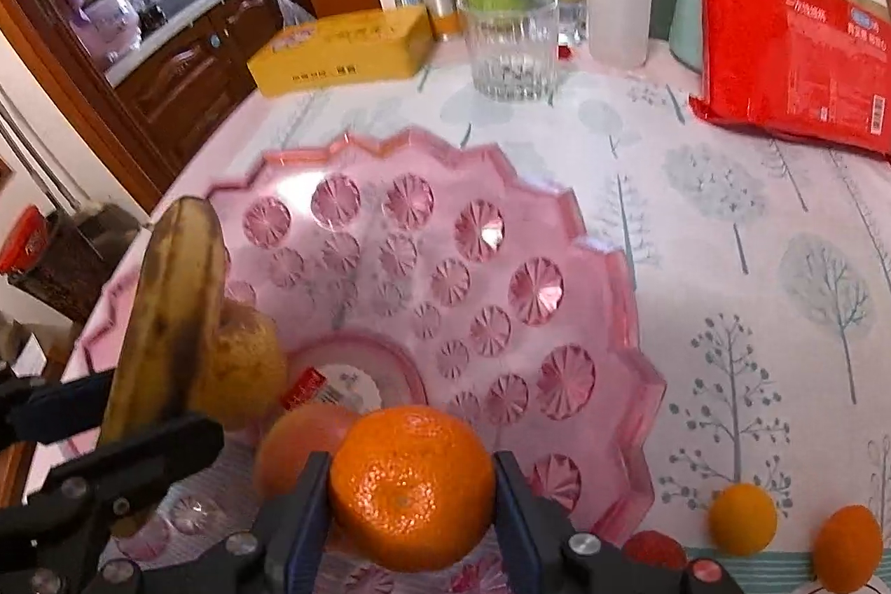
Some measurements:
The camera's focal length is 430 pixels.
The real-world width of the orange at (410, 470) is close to 4.2 cm.
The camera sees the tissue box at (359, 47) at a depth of 33.4 cm.
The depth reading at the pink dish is 22.5 cm.
